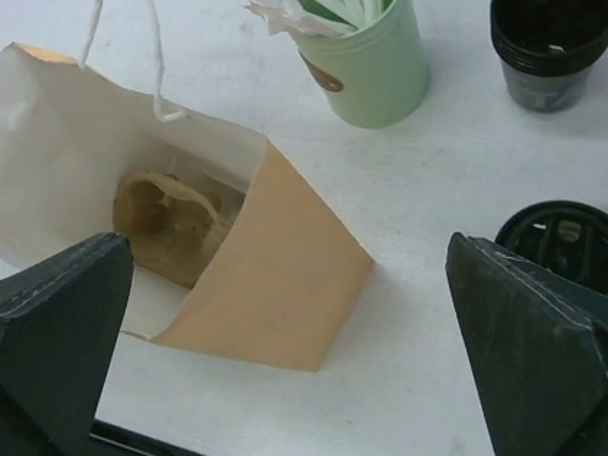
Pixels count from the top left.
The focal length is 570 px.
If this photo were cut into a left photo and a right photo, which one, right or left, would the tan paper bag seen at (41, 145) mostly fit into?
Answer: left
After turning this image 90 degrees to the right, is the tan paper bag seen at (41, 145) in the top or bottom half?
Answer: top
